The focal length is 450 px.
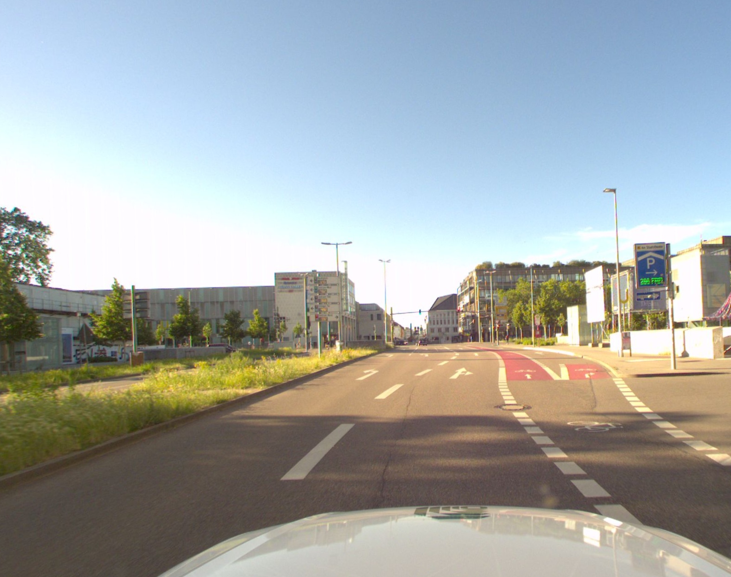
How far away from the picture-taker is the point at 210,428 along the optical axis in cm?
800

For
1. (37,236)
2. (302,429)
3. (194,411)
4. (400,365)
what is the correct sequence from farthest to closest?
(37,236), (400,365), (194,411), (302,429)

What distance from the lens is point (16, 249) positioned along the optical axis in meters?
64.7

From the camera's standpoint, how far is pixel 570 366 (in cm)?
1731

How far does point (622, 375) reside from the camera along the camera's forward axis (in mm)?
12736

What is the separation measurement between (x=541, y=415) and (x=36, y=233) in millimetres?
72928

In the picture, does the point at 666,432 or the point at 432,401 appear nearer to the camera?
the point at 666,432

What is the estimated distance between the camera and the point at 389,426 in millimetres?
7319

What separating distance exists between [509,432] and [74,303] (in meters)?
65.2

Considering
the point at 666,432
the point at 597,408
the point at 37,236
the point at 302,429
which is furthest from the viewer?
the point at 37,236

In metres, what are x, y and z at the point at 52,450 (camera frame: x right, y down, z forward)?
(-3.79, 2.02, 6.18)

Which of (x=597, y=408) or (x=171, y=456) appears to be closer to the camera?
(x=171, y=456)

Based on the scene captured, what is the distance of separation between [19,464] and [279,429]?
10.4ft

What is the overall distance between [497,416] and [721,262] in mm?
73768

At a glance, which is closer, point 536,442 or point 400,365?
point 536,442

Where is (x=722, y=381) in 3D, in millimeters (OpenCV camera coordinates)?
(9489, 2368, 10249)

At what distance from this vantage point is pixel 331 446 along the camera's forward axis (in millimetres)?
6172

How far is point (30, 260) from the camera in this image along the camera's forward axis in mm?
64242

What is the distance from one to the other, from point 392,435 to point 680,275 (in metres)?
78.8

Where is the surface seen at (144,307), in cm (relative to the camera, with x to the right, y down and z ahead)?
(-1348, 134, 3117)

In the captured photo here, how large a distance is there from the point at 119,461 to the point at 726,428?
8.47 meters

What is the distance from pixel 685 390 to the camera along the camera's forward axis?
9337 millimetres

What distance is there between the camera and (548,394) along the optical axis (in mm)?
10249
